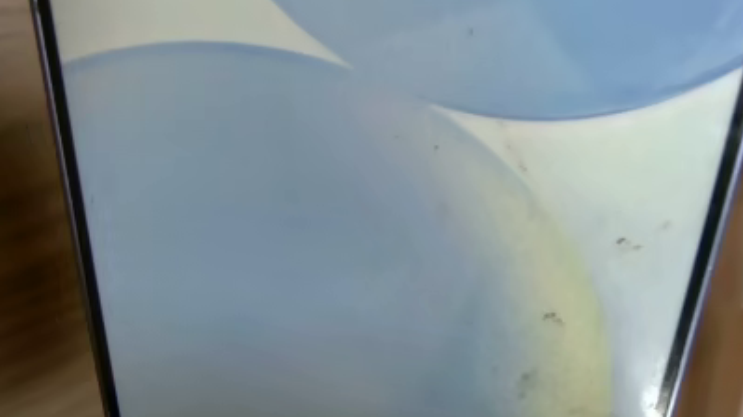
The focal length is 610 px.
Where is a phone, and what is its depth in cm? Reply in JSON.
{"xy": [401, 159], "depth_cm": 6.5}
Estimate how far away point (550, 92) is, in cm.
6.2
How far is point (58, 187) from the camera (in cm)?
16.0
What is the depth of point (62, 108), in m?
0.07
